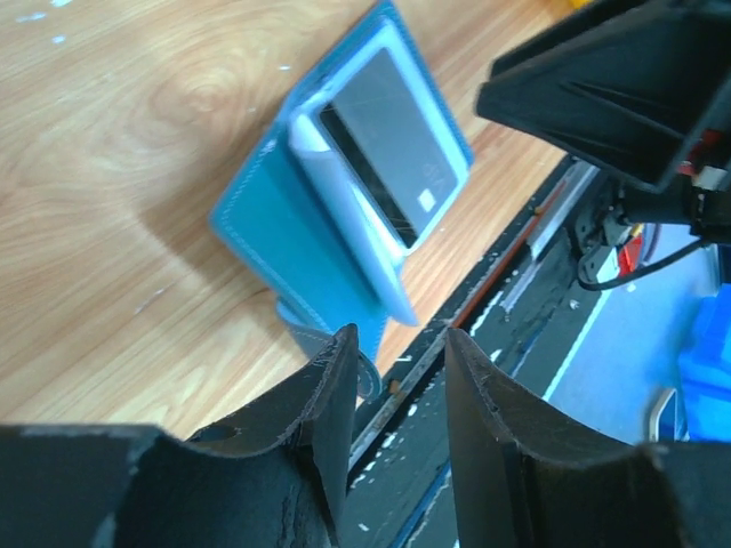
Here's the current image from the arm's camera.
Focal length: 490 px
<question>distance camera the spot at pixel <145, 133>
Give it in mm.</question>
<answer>183 millimetres</answer>
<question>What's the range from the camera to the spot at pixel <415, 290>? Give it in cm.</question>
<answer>28.5 centimetres</answer>
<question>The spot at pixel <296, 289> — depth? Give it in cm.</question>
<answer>19.8 centimetres</answer>
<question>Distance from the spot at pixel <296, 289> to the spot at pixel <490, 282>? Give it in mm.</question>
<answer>194 millimetres</answer>
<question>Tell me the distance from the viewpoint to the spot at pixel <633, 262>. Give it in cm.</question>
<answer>48.9 centimetres</answer>
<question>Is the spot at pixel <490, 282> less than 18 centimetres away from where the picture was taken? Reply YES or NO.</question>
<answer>NO</answer>
